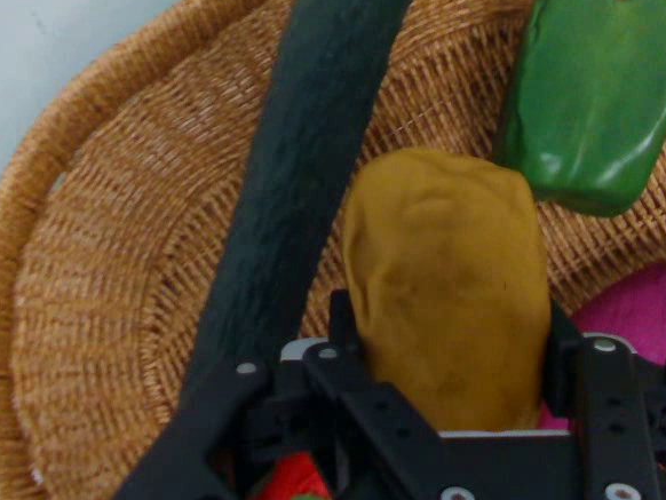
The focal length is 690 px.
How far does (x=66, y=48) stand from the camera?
0.45 meters

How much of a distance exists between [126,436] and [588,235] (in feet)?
0.73

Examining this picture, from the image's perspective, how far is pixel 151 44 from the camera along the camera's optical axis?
276mm

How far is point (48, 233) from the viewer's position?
30.2cm

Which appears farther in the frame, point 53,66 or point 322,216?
point 53,66

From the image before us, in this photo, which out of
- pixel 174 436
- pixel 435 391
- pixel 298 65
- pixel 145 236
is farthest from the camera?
pixel 145 236

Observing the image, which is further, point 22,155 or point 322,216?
point 22,155

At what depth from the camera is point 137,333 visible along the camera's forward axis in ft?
1.07

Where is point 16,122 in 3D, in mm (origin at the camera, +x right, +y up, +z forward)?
(-208, 84, 457)

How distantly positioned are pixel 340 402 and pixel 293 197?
0.381 feet

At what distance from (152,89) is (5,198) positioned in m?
0.07

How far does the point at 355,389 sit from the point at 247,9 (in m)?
0.21

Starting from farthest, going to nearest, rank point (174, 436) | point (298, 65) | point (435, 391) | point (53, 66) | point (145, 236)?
point (53, 66), point (145, 236), point (298, 65), point (435, 391), point (174, 436)

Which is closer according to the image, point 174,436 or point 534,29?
point 174,436

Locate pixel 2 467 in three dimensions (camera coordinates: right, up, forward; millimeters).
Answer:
(-128, -84, 270)

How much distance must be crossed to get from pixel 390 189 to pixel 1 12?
0.38m

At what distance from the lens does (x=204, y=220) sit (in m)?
0.33

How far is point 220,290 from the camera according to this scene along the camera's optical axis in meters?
0.23

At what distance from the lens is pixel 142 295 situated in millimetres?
327

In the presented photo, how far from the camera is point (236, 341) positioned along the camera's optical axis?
0.23 metres

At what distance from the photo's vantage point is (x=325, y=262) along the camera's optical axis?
317 mm

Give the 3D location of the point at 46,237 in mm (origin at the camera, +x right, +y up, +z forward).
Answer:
(-124, 6, 302)
